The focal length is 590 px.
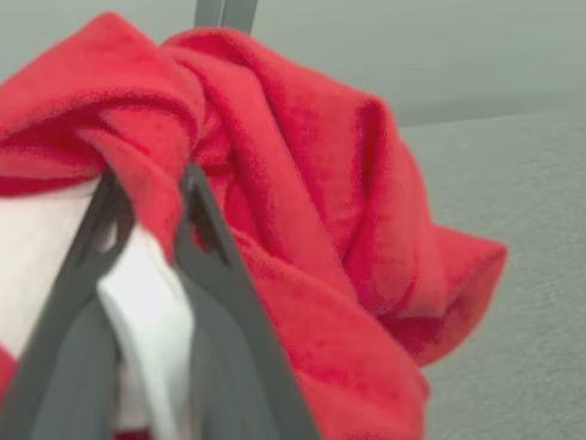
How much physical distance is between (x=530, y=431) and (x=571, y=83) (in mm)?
755

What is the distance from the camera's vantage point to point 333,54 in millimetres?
761

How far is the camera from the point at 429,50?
2.679 feet

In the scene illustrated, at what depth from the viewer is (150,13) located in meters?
0.612

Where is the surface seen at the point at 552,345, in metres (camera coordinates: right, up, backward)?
(0.144, -0.070, -0.393)

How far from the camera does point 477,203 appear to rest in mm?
466

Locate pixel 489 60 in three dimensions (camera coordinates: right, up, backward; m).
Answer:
(0.263, 0.223, -0.872)

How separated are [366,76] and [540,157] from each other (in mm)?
328

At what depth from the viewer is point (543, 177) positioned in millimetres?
508

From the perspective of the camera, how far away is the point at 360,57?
2.564ft

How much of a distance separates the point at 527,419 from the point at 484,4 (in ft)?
1.913

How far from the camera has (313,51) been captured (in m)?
0.744

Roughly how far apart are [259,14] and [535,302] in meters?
0.428

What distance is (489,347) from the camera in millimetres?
380

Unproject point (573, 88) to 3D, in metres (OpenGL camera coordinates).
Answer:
(0.411, 0.203, -0.988)

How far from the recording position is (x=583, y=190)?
50.6 cm
